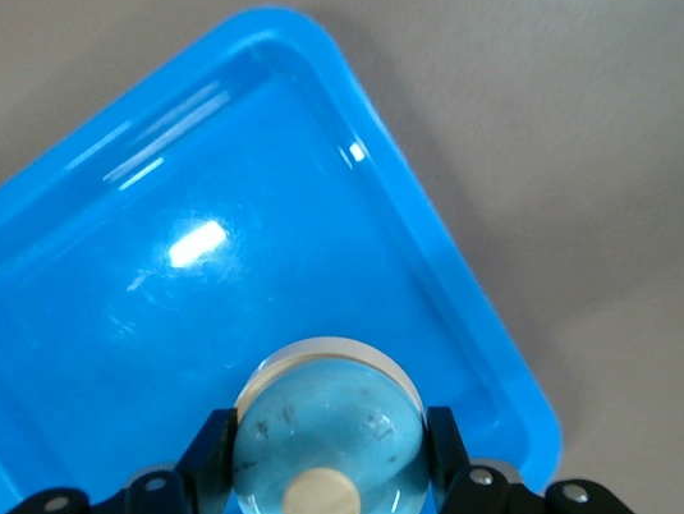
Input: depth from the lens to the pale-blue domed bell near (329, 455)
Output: 12.8 centimetres
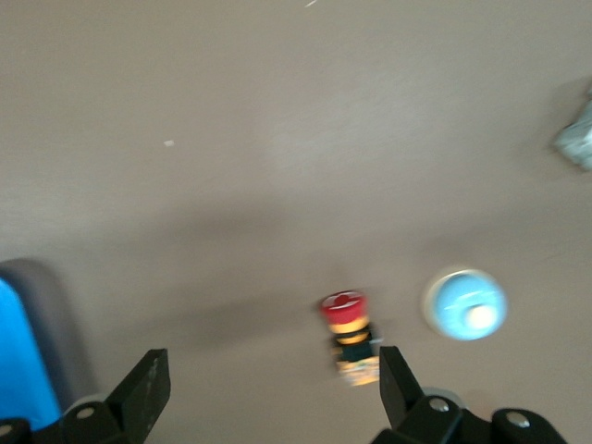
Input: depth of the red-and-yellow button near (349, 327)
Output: 30.3 centimetres
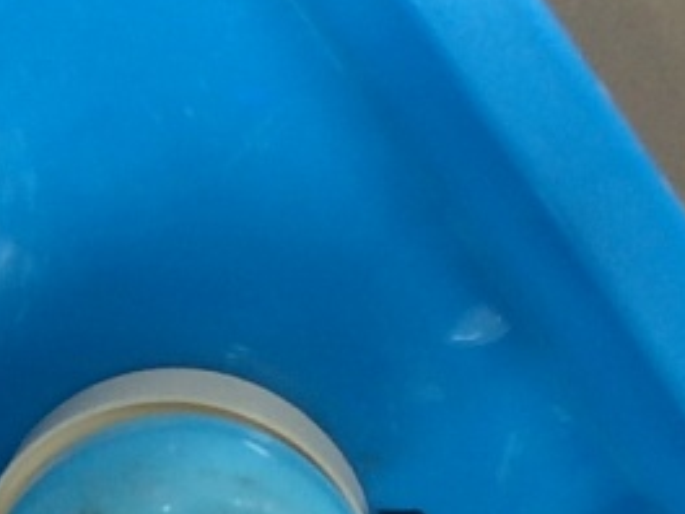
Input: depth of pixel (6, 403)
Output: 16.6 centimetres
